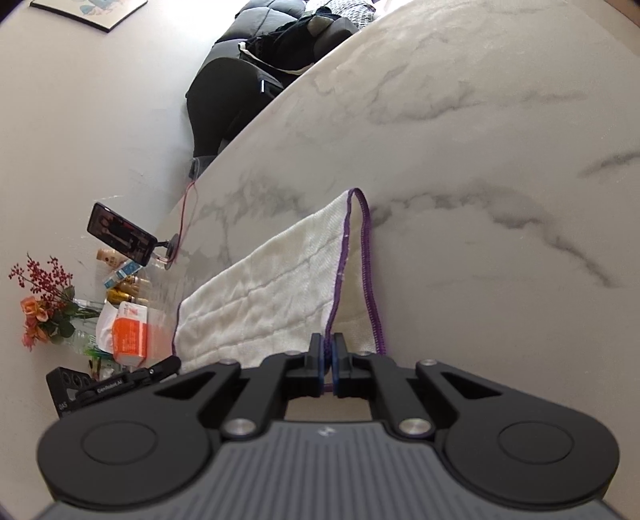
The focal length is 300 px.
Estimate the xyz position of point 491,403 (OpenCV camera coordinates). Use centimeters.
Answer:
(4.0, 3.4, 6.1)

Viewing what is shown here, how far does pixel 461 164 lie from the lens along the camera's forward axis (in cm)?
17.7

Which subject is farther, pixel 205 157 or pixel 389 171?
pixel 205 157

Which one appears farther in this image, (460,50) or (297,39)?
(297,39)

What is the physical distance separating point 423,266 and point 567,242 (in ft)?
0.298

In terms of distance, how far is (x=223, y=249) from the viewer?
0.391 meters

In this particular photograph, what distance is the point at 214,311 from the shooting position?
30.6cm

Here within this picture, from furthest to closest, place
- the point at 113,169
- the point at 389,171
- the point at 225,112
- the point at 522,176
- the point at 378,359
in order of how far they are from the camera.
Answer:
1. the point at 225,112
2. the point at 113,169
3. the point at 389,171
4. the point at 522,176
5. the point at 378,359

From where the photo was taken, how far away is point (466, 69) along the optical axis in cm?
18.8

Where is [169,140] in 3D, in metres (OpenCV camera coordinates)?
(-0.714, -0.566, 1.102)

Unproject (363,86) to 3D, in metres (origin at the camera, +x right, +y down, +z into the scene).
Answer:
(0.036, -0.195, 0.277)

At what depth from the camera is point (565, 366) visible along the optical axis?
10.5 centimetres

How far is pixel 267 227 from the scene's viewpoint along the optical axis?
323 millimetres

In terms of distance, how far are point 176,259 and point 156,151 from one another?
2.648 ft

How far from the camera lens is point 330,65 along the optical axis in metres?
0.343

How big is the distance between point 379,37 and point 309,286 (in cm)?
31.8

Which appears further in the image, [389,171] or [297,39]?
[297,39]

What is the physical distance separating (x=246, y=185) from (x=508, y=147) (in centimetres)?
34.0

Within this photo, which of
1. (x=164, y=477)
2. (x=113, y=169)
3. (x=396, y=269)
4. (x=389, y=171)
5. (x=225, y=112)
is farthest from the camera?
(x=225, y=112)

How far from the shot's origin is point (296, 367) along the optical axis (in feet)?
0.316

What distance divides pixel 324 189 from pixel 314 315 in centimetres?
12.8

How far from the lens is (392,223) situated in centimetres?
20.5

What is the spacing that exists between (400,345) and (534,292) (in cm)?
8.6
